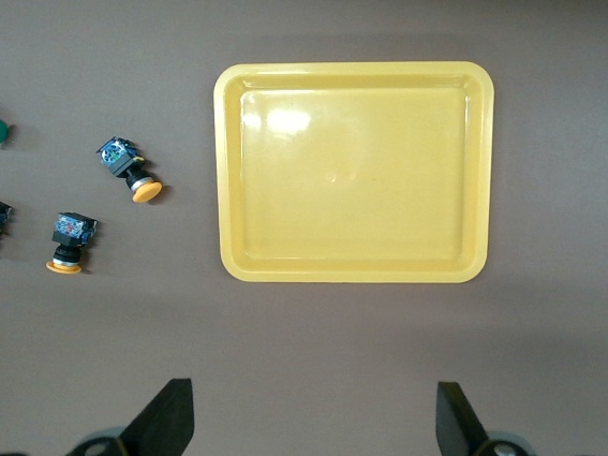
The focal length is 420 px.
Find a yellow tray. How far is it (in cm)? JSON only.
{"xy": [354, 165], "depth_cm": 53.2}
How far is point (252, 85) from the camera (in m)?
0.51
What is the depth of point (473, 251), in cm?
52.7
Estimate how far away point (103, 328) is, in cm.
57.7
